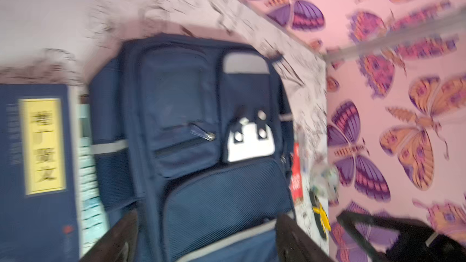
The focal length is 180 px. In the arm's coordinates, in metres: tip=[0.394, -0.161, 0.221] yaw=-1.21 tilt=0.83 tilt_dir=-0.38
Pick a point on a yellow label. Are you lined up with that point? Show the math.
Yellow label: pixel (43, 147)
Where the gripper would land if lowered straight down: (122, 175)
Gap right in the image ≈ -0.078 m
Gap up in the image ≈ 0.035 m
Image right, in the arm's axes = (cos(yaw), sin(yaw)) = (cos(-1.21), sin(-1.21)) = (0.353, -0.936)
Image up, in the arm's axes = (-sin(yaw), cos(yaw)) = (0.936, 0.353)
Move = gap right × image right + gap up × image up = -0.078 × (0.353, -0.936) + 0.035 × (0.936, 0.353) = (0.005, 0.085) m
Target = tip + move = (0.394, -0.161) + (0.005, 0.085) = (0.399, -0.076) m
Distance to move = √(0.005² + 0.085²) = 0.085 m
Lined up (within 0.02 m)? 0.085 ≥ 0.02, so no
